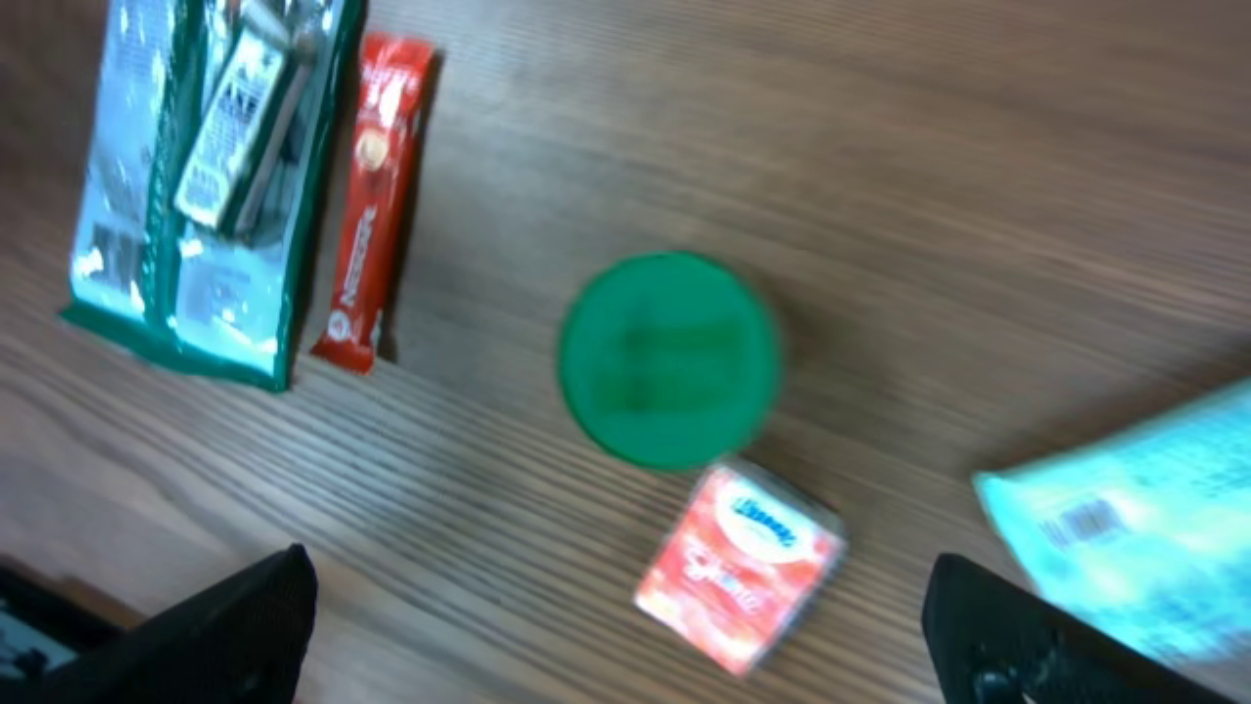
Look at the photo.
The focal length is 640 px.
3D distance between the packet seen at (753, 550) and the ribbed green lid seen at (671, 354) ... 10.4 cm.
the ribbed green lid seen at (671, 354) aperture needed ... 6.5 cm.
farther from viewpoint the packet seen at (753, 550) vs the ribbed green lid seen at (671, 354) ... The packet.
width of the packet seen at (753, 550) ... 5.7 cm.
